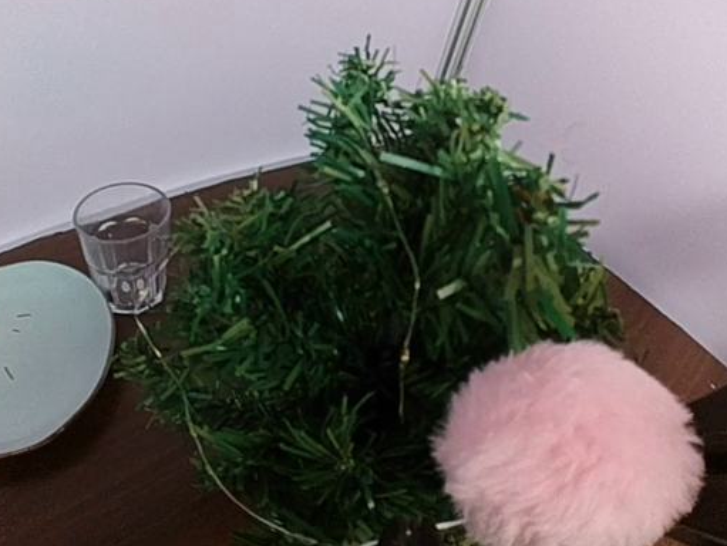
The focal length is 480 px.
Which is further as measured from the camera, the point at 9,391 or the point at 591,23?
the point at 591,23

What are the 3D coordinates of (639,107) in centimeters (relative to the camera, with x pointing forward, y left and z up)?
(56.3, -37.9, 23.6)

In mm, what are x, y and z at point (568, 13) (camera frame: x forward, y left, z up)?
(594, -294, 390)

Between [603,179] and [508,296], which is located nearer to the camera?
[508,296]

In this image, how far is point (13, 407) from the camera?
28.8 centimetres

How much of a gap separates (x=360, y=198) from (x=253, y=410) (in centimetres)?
7.4

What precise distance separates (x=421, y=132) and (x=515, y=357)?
0.068m

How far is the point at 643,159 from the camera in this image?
583 mm

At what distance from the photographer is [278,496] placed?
0.128 metres

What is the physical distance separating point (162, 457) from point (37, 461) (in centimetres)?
9.8

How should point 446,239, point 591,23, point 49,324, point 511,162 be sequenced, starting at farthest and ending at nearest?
1. point 591,23
2. point 49,324
3. point 446,239
4. point 511,162

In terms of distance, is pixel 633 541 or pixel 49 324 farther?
pixel 49 324

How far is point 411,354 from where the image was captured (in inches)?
5.68

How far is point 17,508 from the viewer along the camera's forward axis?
24.3cm

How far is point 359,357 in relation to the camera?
0.557 feet

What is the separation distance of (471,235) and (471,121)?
0.029 metres

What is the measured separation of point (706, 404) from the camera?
85 mm

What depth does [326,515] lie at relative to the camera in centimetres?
11.5

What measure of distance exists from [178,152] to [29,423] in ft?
1.173

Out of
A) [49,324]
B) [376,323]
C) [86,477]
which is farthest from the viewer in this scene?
[49,324]

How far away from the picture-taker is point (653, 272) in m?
0.618

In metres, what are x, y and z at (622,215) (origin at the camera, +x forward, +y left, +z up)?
(0.634, -0.382, 0.089)

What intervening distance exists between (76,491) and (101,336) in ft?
0.409
